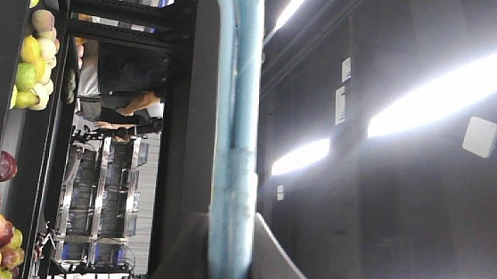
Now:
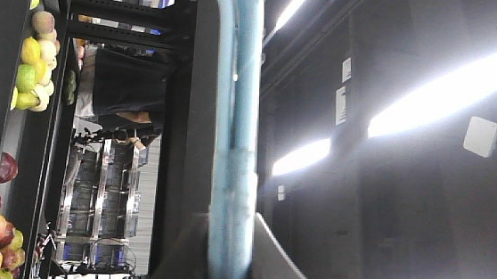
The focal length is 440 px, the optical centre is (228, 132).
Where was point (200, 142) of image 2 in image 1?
[200, 141]
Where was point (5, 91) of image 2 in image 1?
[5, 90]
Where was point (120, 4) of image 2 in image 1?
[120, 3]
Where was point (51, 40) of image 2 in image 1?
[50, 39]
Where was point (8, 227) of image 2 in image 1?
[7, 226]
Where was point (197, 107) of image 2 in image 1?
[197, 106]
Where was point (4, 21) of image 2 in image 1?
[3, 20]
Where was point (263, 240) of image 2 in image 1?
on the gripper
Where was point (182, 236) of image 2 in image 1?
on the gripper
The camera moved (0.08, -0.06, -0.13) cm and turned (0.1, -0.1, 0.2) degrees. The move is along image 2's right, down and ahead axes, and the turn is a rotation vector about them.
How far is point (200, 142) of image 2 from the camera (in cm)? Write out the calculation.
In image 1: (200, 141)
Lens distortion: small
Without the rotation = (200, 141) rotated by (-0.1, 0.1, -0.2) degrees = (201, 142)
Shift in x = 201 - 200 = 1 px, too small to triangulate
Depth ~ 152.6 cm
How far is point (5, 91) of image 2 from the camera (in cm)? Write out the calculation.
In image 1: (5, 90)
Lens distortion: small
Without the rotation = (5, 90) rotated by (-0.1, 0.1, -0.2) degrees = (6, 92)
Shift in x = 6 - 5 = 1 px, too small to triangulate
Depth ~ 100.1 cm
